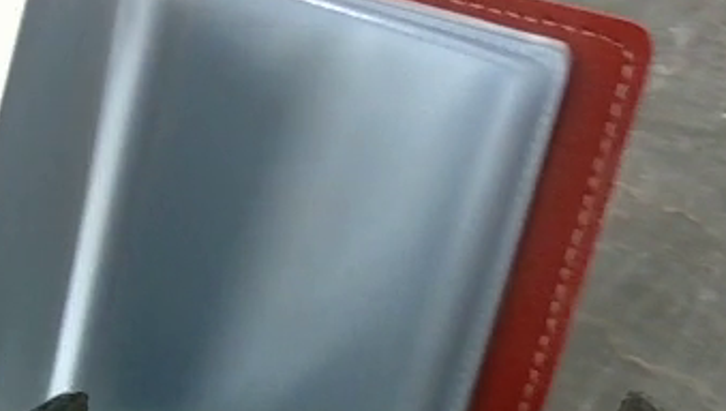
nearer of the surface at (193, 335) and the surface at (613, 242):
the surface at (193, 335)
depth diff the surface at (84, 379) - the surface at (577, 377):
-6.8in
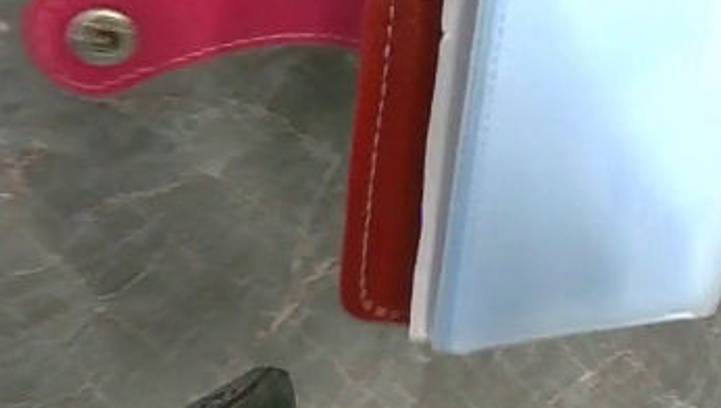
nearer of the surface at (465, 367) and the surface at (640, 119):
the surface at (640, 119)
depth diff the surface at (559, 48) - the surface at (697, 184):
-0.9in
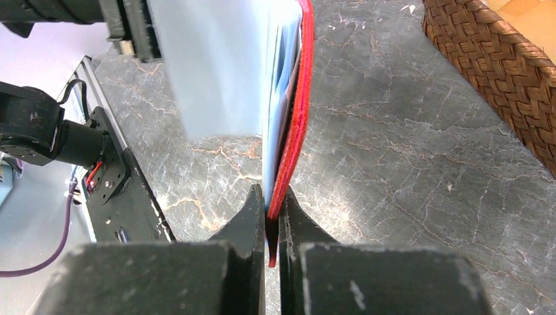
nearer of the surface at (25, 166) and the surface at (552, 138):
the surface at (552, 138)
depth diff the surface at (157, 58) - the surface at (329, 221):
-1.6in
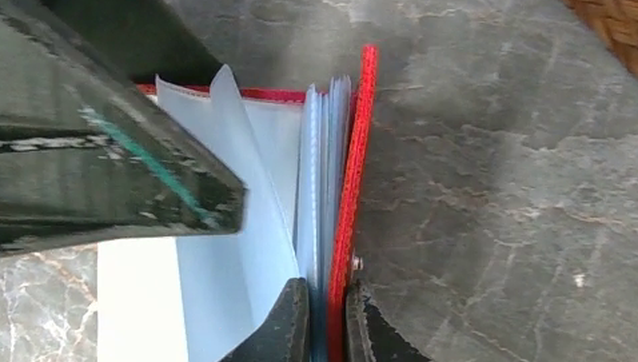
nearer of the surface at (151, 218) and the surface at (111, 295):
the surface at (151, 218)
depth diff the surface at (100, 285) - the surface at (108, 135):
4.7in
